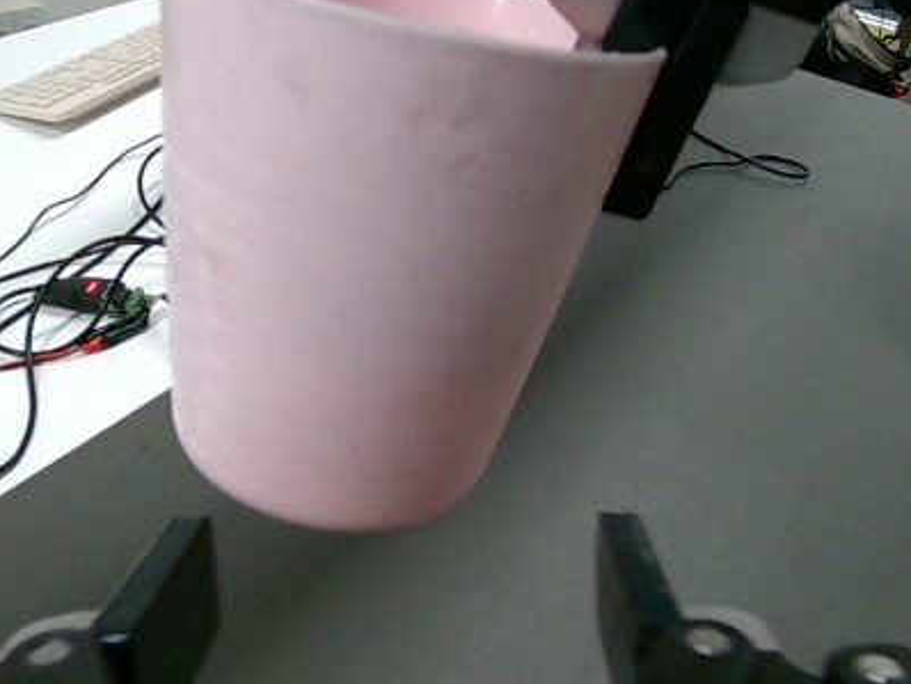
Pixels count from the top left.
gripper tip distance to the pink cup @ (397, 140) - 9.1 cm
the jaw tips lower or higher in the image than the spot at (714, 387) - lower
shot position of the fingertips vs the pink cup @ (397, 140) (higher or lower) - lower
